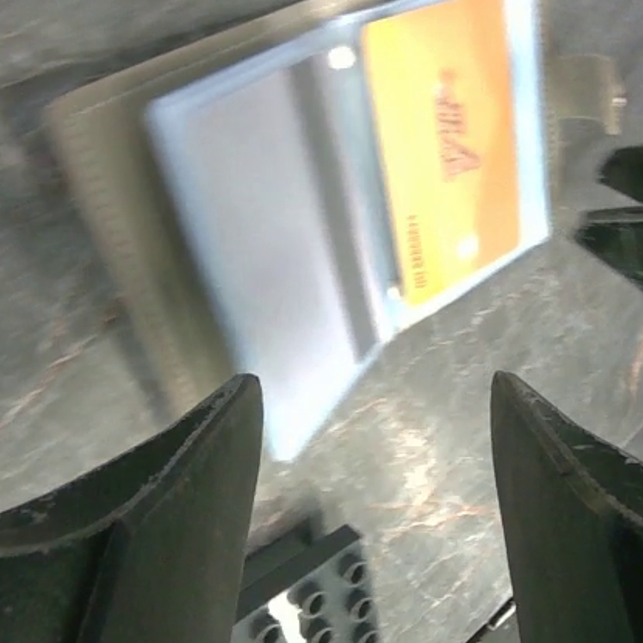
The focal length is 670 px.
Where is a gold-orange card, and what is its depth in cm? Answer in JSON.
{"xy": [437, 47], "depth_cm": 18.6}
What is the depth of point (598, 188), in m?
0.275
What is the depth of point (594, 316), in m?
0.302
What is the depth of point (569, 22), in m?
0.235
